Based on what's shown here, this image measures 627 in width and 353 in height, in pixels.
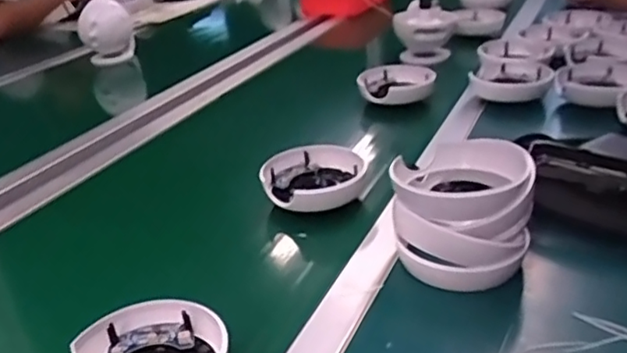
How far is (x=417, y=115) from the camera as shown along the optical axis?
1.006 meters

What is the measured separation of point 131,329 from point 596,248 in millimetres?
420

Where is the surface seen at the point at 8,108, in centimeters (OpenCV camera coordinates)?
(-93.0, -20.5, 185.0)

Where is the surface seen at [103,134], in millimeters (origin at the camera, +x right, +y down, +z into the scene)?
(-353, -70, 1020)

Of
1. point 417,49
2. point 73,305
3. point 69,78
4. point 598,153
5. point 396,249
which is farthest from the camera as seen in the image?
point 69,78

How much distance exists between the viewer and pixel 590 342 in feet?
1.498

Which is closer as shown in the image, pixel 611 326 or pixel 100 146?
pixel 611 326

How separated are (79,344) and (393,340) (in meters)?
0.237

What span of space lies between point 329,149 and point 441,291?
0.825 feet

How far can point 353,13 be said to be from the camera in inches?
63.20

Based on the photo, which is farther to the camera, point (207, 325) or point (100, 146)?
point (100, 146)

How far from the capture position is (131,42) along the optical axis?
4.600 feet

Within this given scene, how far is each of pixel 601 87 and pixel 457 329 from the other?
0.516 metres

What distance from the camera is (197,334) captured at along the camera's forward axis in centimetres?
47.6

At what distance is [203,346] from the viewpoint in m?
0.471

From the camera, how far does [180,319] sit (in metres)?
0.474

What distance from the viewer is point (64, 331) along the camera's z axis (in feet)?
3.100

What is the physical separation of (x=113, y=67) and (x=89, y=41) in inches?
5.10

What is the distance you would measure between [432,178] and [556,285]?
0.148 metres

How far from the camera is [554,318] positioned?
482mm

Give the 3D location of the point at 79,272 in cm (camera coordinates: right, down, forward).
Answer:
(-38.0, 15.7, 98.8)

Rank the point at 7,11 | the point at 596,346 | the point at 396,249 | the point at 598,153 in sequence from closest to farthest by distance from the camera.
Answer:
the point at 596,346 → the point at 396,249 → the point at 598,153 → the point at 7,11

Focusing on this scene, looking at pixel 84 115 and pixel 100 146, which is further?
pixel 84 115
